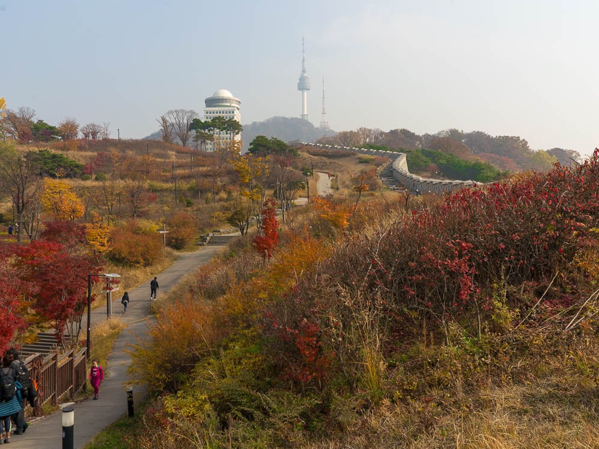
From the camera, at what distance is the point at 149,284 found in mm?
29715

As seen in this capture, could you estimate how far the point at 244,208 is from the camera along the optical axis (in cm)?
3851

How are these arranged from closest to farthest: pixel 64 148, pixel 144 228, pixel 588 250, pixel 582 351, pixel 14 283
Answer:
1. pixel 582 351
2. pixel 588 250
3. pixel 14 283
4. pixel 144 228
5. pixel 64 148

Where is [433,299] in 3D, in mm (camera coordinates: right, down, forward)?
(1762, 982, 6366)

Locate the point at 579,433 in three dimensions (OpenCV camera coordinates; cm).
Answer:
(225, 168, 389)

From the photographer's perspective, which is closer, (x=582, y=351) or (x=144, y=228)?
(x=582, y=351)

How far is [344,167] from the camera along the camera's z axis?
60709 mm

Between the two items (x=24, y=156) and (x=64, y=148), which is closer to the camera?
(x=24, y=156)

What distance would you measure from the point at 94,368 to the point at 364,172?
40.0 metres

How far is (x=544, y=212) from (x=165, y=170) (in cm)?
5644

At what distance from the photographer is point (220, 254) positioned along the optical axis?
30279 millimetres

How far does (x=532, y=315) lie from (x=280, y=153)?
56163mm

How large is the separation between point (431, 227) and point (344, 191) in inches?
1454

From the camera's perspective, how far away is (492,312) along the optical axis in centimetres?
604

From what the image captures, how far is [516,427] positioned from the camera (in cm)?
409

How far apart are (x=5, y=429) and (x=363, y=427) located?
6330 millimetres

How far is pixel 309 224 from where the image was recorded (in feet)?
76.8

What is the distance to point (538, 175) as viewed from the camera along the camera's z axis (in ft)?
28.9

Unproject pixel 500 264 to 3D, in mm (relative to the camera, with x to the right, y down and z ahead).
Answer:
(2730, 541, 6573)

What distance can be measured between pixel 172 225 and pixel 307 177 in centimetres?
1691

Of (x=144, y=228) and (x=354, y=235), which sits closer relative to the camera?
(x=354, y=235)

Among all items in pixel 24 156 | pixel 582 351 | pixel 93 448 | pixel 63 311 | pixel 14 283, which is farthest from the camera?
pixel 24 156

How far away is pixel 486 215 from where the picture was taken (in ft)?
22.6
